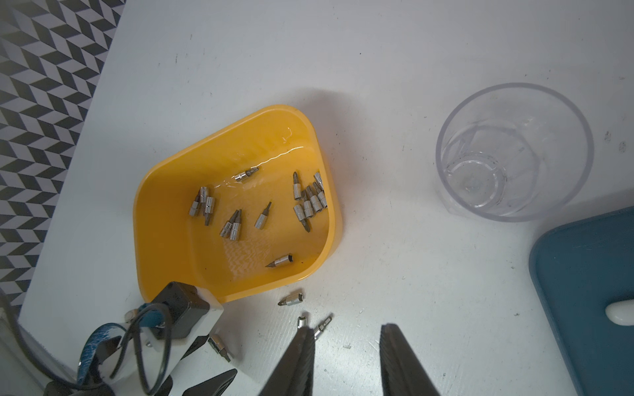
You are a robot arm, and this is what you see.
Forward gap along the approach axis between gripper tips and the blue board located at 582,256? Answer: Approx. 9.0 cm.
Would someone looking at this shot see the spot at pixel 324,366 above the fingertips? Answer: No.
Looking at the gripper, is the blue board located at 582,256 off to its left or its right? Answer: Going by the photo, right.
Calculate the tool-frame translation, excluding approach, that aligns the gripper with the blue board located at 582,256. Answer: You'd move 21.4 cm to the right and 3.4 cm down.
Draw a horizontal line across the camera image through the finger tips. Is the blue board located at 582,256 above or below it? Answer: The blue board located at 582,256 appears above the finger tips in the camera image.
